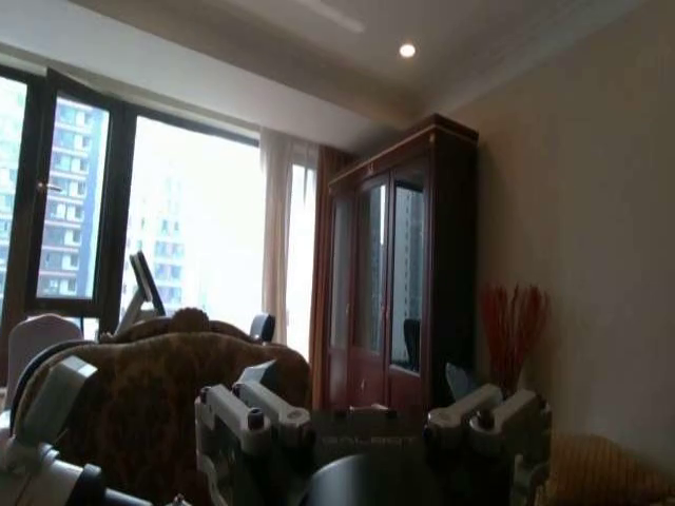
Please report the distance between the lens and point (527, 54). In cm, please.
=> Approx. 218.0 centimetres
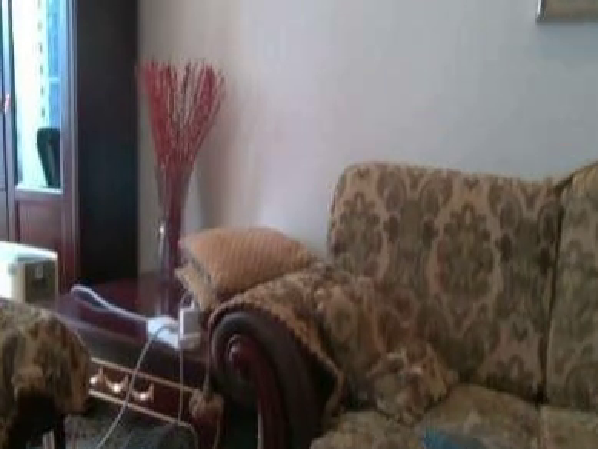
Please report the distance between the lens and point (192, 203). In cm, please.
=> Approx. 247.0 centimetres
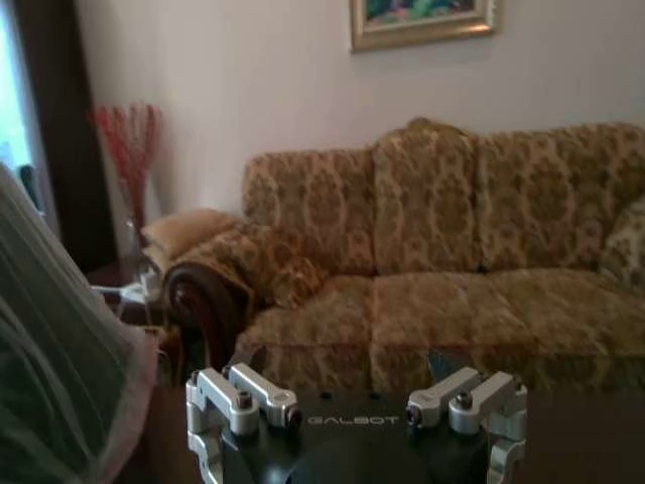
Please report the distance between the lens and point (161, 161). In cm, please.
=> Approx. 226.6 centimetres
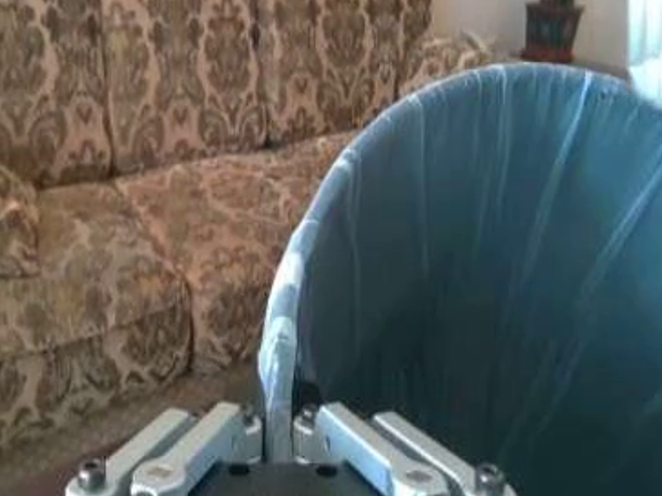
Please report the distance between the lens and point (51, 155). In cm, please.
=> Approx. 155.8 centimetres
